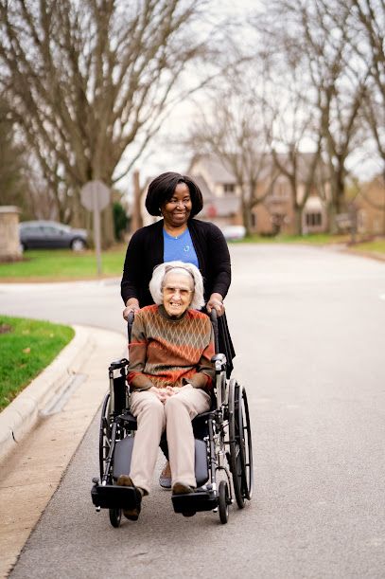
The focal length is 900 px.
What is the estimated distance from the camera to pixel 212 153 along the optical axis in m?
74.0

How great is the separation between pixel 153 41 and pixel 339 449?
26.4m

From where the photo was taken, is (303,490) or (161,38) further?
(161,38)

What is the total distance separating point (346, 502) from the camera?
4.85m

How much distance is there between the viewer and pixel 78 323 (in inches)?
567

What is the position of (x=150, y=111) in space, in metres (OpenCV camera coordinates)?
(-1.62, -6.93, 35.00)

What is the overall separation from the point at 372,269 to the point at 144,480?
796 inches

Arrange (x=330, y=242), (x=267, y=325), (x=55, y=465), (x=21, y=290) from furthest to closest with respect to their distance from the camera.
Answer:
1. (x=330, y=242)
2. (x=21, y=290)
3. (x=267, y=325)
4. (x=55, y=465)

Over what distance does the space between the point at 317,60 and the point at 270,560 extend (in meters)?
40.2

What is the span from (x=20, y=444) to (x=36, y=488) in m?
1.22

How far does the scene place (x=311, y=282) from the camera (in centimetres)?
2014

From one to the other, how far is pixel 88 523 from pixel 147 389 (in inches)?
29.8

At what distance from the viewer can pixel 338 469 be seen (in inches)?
218

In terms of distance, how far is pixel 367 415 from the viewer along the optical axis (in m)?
7.12

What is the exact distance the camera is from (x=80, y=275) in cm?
2420

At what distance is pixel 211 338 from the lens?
488 cm

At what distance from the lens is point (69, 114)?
108 ft

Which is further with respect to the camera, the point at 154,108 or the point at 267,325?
the point at 154,108

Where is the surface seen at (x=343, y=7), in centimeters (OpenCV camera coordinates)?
(558, -1039, 3309)

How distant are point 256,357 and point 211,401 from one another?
548 cm

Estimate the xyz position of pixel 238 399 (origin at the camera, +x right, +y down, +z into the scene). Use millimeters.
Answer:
(250, 592, 4844)

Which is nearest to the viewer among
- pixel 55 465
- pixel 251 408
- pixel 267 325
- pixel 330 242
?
pixel 55 465

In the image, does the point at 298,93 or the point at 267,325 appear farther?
the point at 298,93
